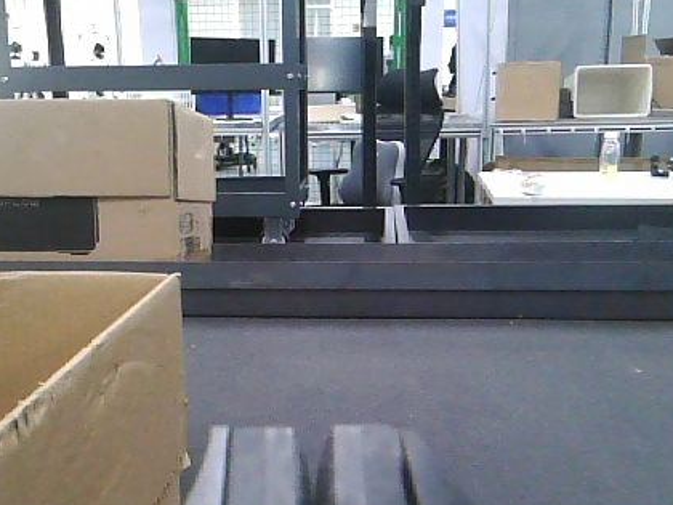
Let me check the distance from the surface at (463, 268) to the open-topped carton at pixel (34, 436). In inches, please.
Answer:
29.3 inches.
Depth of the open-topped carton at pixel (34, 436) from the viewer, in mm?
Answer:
322 millimetres.
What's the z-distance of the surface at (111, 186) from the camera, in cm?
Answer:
109.5 centimetres.
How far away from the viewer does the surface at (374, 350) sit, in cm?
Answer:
92.7 centimetres.
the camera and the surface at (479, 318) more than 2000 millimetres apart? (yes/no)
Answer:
No.
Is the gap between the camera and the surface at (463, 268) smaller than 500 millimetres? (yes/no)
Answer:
No.
